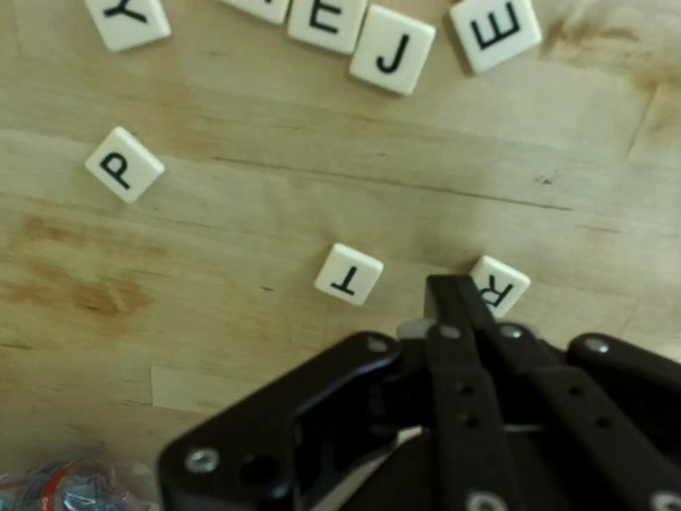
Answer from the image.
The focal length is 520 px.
please estimate depth for the point at <136, 69>
Around 6.1 inches
What's the depth of the point at <157, 365> in this frame?
Around 8.5 inches
Q: distance between the point at <267, 111> and the point at <518, 285>?
Around 4.0 inches
How do the point at <267, 111> and the point at <316, 289> compare, which is closer to the camera?
The point at <267, 111>
Depth reading at the point at <518, 285>?
Around 7.0 inches
I'd like the distance from the camera to the point at <84, 109>.
Around 6.4 inches
what depth is the point at <257, 240> at
Around 7.1 inches
